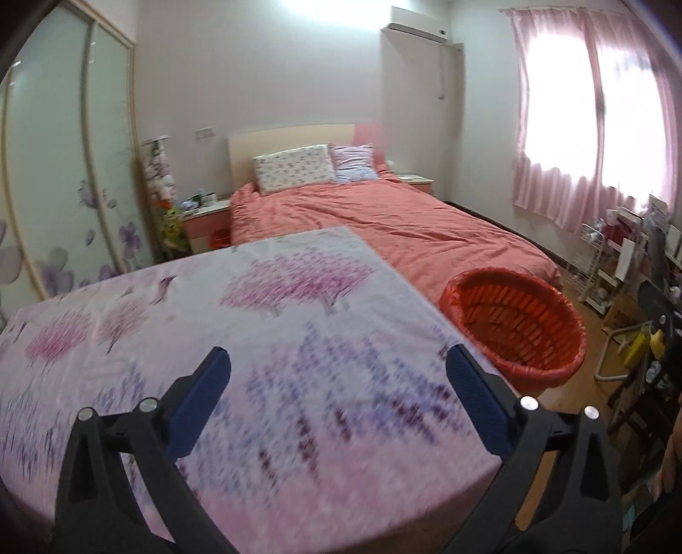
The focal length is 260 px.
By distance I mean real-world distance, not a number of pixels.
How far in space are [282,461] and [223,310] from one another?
0.250 meters

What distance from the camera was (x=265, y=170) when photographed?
195.0 cm

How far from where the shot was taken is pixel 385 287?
15.82 inches

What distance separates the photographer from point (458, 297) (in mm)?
375

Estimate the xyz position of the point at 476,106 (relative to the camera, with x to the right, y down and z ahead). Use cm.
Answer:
(155.9, -196.1, 220.6)

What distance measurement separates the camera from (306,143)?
211.1 cm

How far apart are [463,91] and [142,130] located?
3417 mm

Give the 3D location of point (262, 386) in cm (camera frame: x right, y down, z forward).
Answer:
(-8.2, 11.6, 25.5)

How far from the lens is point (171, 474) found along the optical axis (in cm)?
3.9

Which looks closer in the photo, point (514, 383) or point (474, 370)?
point (474, 370)

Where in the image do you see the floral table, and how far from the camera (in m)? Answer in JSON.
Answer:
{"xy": [256, 298], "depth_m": 0.390}

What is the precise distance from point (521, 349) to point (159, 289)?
0.756m

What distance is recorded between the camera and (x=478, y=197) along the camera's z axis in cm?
266.1

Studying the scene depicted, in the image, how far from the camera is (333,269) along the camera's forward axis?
45.9 cm

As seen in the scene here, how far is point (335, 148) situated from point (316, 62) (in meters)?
0.924

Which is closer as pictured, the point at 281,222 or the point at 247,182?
the point at 281,222

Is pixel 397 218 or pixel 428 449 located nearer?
pixel 428 449

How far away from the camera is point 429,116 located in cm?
245.8
